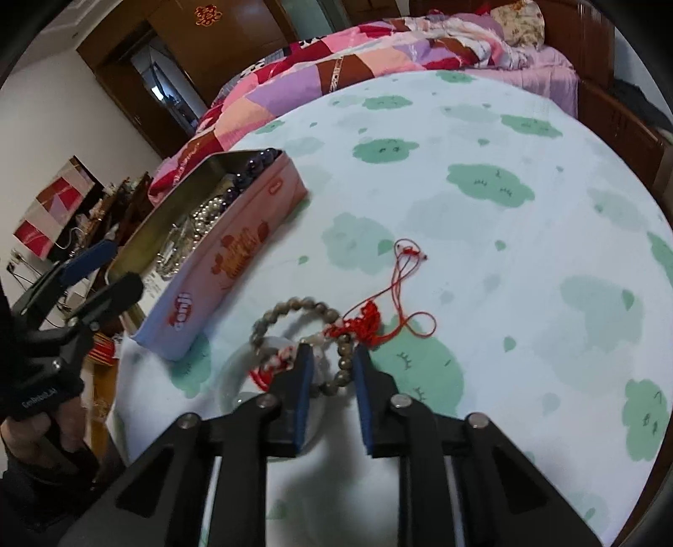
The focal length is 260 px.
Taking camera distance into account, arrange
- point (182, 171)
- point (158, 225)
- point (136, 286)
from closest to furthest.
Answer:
1. point (136, 286)
2. point (158, 225)
3. point (182, 171)

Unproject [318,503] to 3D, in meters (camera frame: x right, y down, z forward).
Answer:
(-0.005, 0.110, 0.097)

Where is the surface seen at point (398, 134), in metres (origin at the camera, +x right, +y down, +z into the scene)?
(0.071, -0.156, 0.223)

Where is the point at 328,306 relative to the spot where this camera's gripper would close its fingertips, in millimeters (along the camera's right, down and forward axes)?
(-1, -24, 29)

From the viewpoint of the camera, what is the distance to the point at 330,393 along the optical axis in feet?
0.404

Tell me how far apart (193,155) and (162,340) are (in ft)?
2.763

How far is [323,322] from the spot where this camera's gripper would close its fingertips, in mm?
30

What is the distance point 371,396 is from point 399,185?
0.538 ft

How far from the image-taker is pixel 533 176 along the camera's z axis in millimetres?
141

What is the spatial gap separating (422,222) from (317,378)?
12.0 cm

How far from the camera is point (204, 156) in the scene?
72.6 cm

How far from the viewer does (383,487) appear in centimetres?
9.2

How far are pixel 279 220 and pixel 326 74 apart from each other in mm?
758

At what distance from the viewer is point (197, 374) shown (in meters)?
0.167

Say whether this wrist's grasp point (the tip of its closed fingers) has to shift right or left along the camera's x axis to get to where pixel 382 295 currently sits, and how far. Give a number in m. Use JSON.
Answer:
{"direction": "right", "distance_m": 0.030}

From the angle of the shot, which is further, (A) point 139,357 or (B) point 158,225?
(B) point 158,225

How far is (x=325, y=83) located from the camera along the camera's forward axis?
0.634 m

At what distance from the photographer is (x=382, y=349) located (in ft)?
0.433

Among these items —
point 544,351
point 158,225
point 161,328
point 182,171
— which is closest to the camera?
point 544,351

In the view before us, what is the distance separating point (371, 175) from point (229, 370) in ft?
0.624

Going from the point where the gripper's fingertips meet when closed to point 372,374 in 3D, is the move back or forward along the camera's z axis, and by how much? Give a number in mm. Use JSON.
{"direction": "back", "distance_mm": 33}

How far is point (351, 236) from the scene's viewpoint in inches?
7.11

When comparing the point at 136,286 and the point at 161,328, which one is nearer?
the point at 136,286

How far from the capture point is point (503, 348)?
0.105 meters

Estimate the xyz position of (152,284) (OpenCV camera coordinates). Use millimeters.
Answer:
(-195, -3, 237)

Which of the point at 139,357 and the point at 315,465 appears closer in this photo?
the point at 315,465

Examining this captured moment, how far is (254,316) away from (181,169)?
2.835 feet
